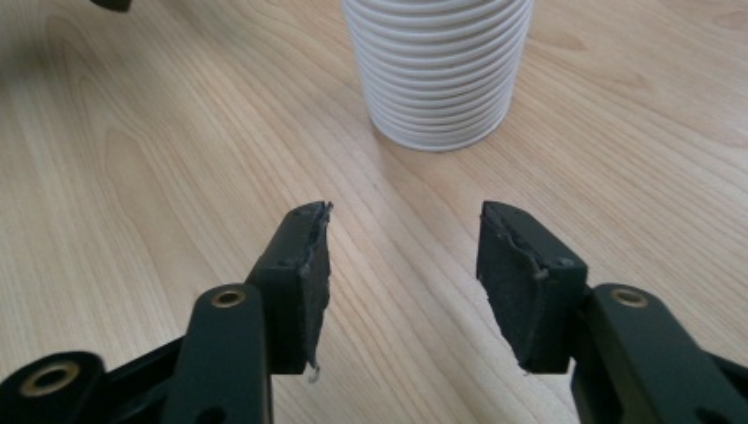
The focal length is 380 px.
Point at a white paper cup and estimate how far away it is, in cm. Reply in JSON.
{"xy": [438, 48], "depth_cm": 12.9}
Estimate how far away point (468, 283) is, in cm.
15.3
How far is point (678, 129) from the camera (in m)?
0.167
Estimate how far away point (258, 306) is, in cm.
6.6
